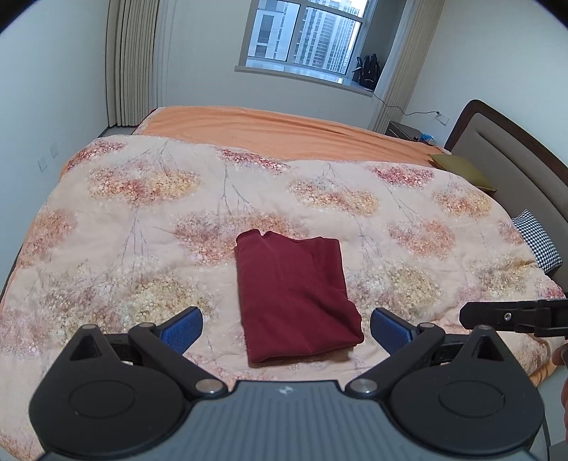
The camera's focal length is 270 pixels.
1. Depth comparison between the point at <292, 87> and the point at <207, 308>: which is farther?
Probably the point at <292, 87>.
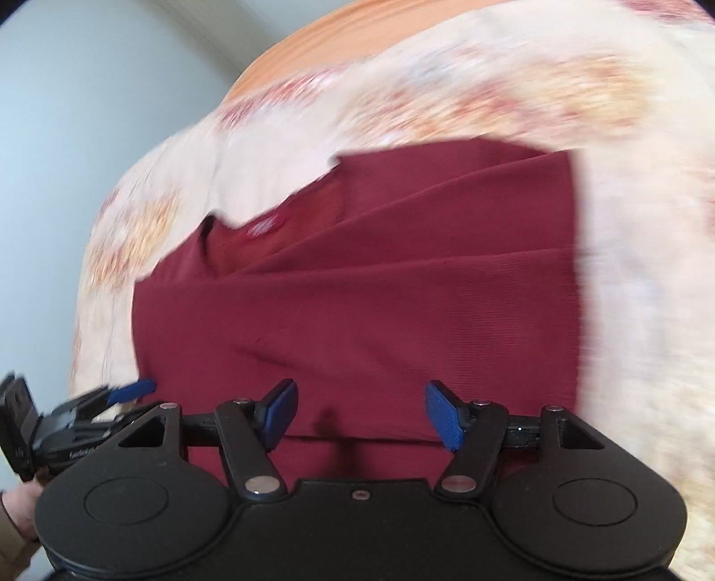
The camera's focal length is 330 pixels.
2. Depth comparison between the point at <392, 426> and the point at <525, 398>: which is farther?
Probably the point at <392, 426>.
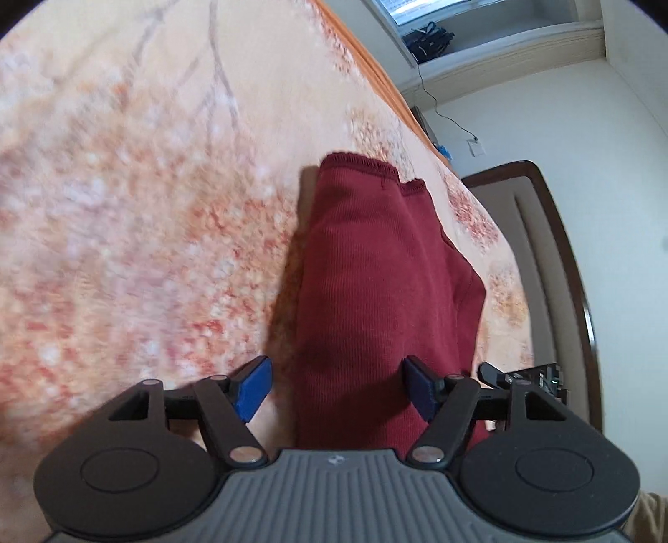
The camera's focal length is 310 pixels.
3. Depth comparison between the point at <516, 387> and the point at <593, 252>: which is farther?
Probably the point at <593, 252>.
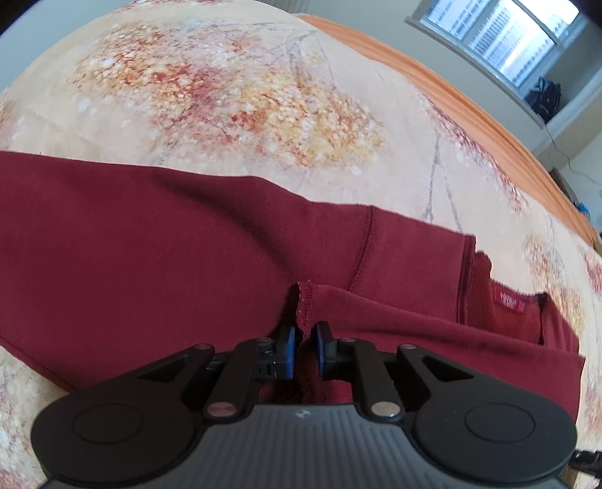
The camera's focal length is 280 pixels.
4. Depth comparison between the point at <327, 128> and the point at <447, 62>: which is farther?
Probably the point at <447, 62>.
